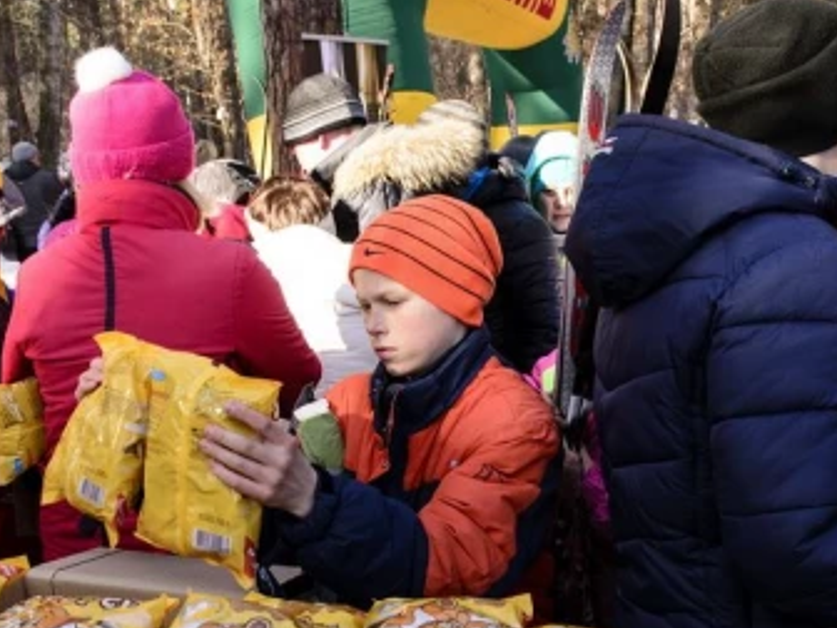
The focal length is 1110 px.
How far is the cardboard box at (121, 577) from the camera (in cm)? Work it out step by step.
Edge pixels: (24, 578), (238, 583)
Real span ≈ 34.6 cm
Span in pixels = √((238 - 24)² + (583 - 578)²) = 214 px
Depth = focal length · real span / span in pixels = 1110 · 34.6 / 214 = 179.5 cm
